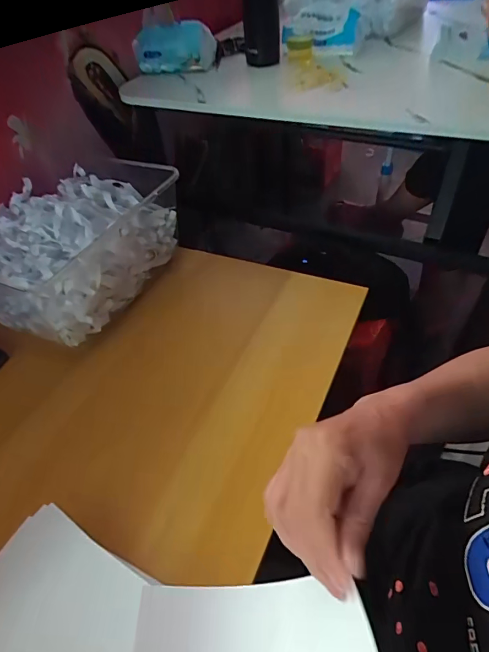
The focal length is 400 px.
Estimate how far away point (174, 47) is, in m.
0.689
